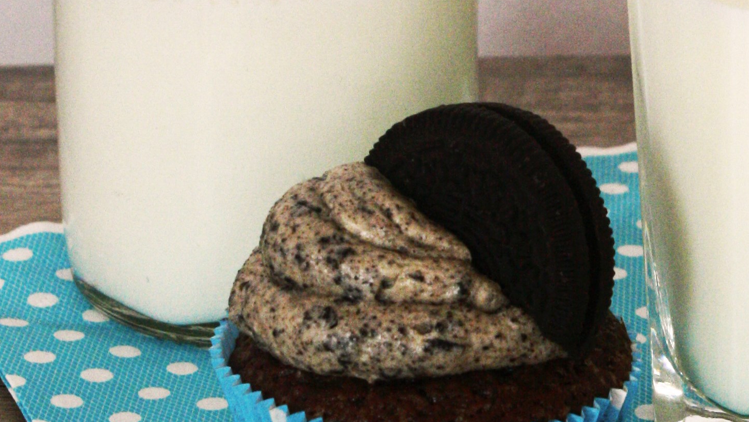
Q1. Which object, the spot at (355, 49) or the cupcake, has more distance to the camera?
A1. spot at (355, 49)

Q2. Work out how far the oreo cookie is from the camera's viewpoint. Answer in centimeters.
A2. 50.0

Q3. Depth estimate for the spot at (707, 290), please. Answer in centimeters.
A3. 51.6

Q4. What depth would a depth sensor at the camera report for the spot at (573, 259), in centimeters?
A4. 49.4

Q5. Please report the distance between the lens and the spot at (674, 18). Answer in centimeters.
A5. 50.8

Q6. Between the oreo cookie at (510, 208) and the cupcake at (432, 346), how far is it, in centimeters?
A6. 2.6

Q7. how far is it the spot at (355, 49) to the spot at (707, 290)
Answer in centimeters.
A7. 9.2

